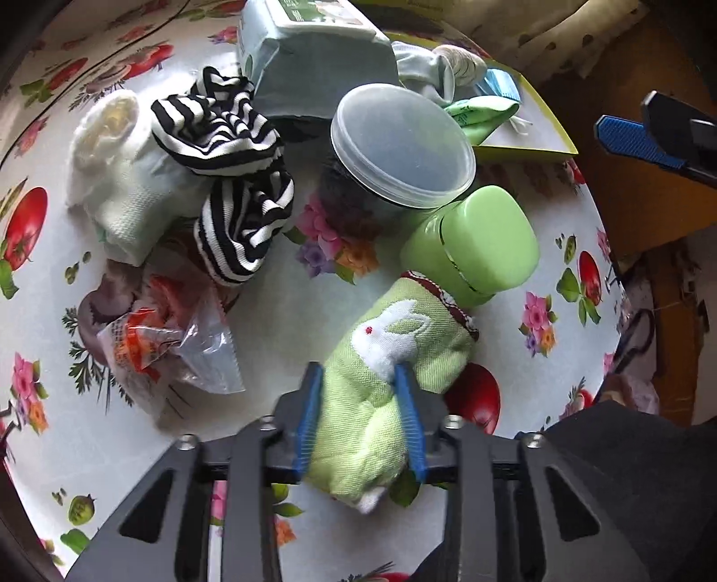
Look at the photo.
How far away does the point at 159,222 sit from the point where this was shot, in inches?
about 3.5 in

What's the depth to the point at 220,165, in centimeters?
about 8.8 cm

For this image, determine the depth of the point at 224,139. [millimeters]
about 88 mm

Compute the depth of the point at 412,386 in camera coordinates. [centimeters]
about 9.9 cm

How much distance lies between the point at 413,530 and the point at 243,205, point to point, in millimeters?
about 214 mm

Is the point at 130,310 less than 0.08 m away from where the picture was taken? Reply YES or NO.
NO

